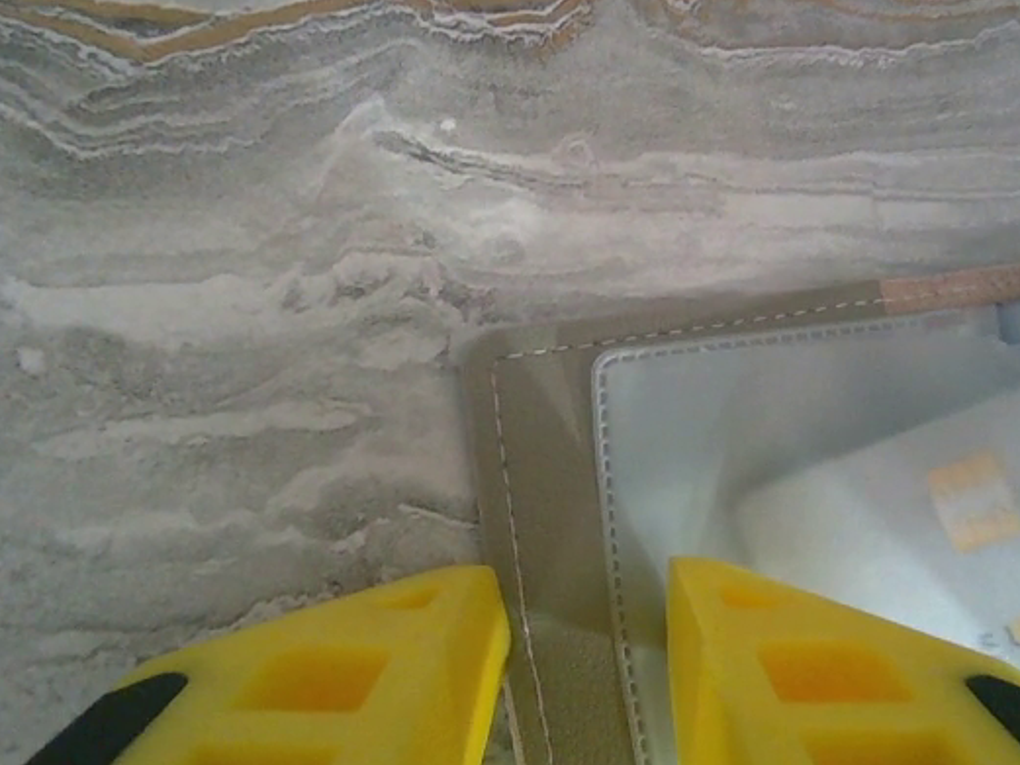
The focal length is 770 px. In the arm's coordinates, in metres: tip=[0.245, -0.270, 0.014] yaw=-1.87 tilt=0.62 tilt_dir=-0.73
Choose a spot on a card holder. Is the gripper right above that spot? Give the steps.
Card holder: pixel (537, 490)
Going straight down, the gripper lands at: (566, 596)
Error right in the image ≈ -0.004 m
Error up in the image ≈ 0.013 m
Image right, in the arm's axes = (cos(yaw), sin(yaw)) = (cos(-1.87), sin(-1.87)) = (-0.295, -0.956)
Image up, in the arm's axes = (-sin(yaw), cos(yaw)) = (0.956, -0.295)
Move = error right * image right + error up * image up = -0.004 * (-0.295, -0.956) + 0.013 * (0.956, -0.295) = (0.014, 0.000) m
New position = tip + move = (0.245, -0.270) + (0.014, 0.000) = (0.259, -0.270) m
Distance to move = sqrt(0.014^2 + 0.000^2) = 0.014 m
Lined up (within 0.02 m)? 0.014 < 0.02, so yes
